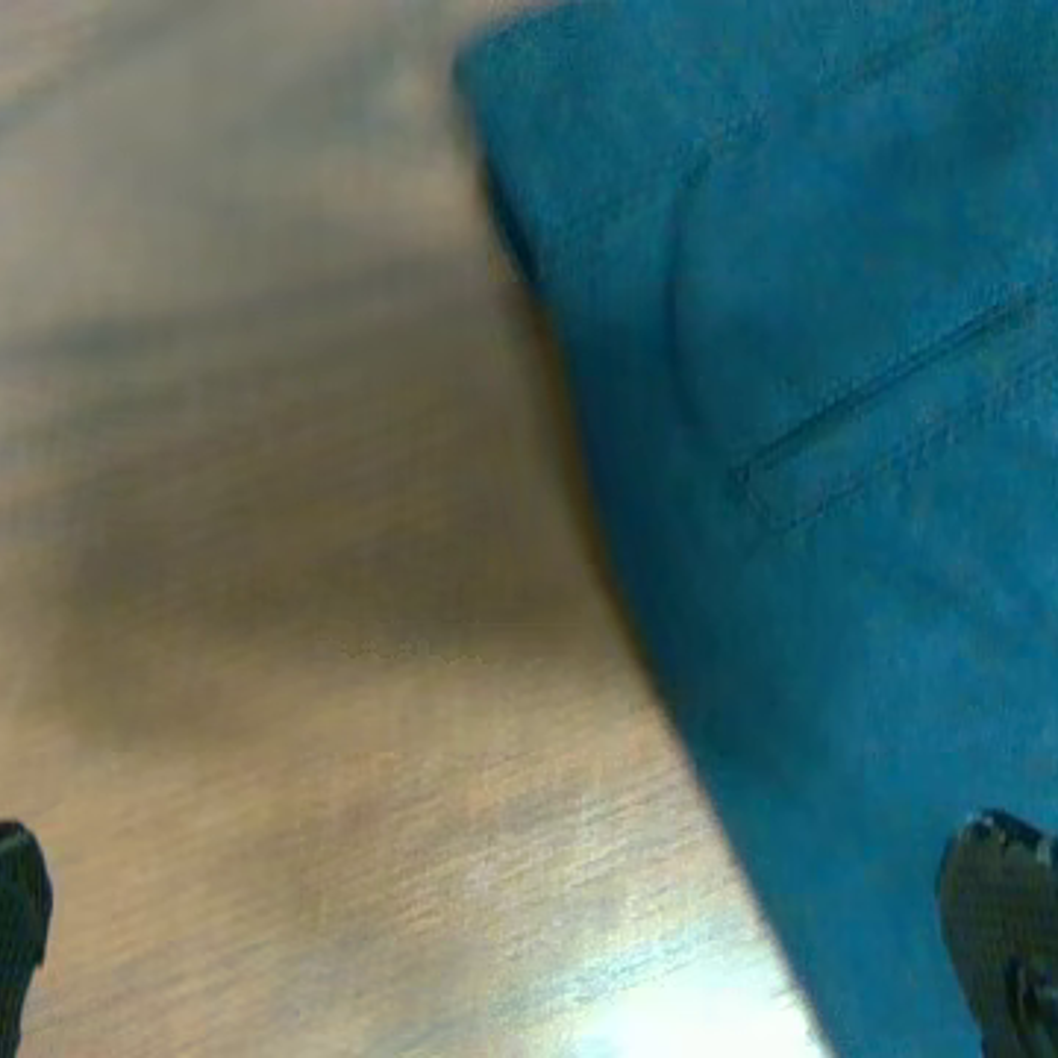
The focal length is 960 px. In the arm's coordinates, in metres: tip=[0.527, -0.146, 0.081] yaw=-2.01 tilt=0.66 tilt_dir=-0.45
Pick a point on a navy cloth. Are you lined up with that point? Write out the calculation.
Navy cloth: pixel (974, 260)
Where the gripper would land if it went straight down: (486, 804)
Offset right in the picture ≈ 0.100 m
Offset up in the picture ≈ 0.109 m
Picture right, in the arm's axes = (cos(yaw), sin(yaw)) = (cos(-2.01), sin(-2.01)) = (-0.425, -0.905)
Picture up, in the arm's axes = (-sin(yaw), cos(yaw)) = (0.905, -0.425)
Move = offset right * picture right + offset up * picture up = 0.100 * (-0.425, -0.905) + 0.109 * (0.905, -0.425) = (0.056, -0.137) m
Goal = tip + move = (0.527, -0.146) + (0.056, -0.137) = (0.583, -0.283) m
Length of the move = sqrt(0.056^2 + (-0.137)^2) = 0.148 m
Lined up (within 0.02 m)? 0.148 >= 0.02, so no
